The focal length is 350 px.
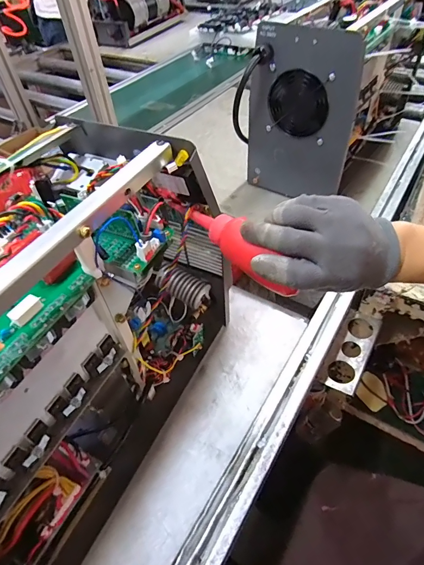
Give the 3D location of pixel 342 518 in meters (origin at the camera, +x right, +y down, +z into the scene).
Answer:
(0.189, 0.343, 0.507)

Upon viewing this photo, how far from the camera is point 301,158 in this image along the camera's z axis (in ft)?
2.198

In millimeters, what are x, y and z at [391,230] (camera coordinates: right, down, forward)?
(162, -47, 314)

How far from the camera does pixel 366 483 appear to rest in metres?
0.511

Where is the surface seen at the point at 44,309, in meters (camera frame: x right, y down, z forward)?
(-0.125, 0.020, 0.260)

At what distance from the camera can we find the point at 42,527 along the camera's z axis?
341 millimetres

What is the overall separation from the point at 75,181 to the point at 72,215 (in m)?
0.129

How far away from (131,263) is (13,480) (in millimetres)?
196

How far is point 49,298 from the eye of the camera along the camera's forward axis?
26.6 cm

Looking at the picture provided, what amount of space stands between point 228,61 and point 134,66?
0.407 m

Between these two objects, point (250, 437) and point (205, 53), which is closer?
point (250, 437)

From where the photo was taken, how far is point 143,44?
157.9cm

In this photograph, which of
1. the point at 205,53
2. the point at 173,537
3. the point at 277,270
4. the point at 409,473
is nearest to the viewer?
the point at 277,270

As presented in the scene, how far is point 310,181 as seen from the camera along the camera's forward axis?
2.262ft

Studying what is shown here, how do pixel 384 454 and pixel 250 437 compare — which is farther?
pixel 384 454

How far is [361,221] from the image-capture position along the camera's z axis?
0.926 feet

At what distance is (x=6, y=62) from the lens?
0.917m

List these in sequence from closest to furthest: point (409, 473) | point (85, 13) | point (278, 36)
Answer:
point (278, 36) → point (85, 13) → point (409, 473)

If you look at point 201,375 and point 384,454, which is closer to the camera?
point 201,375

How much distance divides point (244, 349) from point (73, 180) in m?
0.320

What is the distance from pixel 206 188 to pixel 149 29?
1.730m

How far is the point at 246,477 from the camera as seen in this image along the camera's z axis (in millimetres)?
409

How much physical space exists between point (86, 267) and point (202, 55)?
1.481 meters
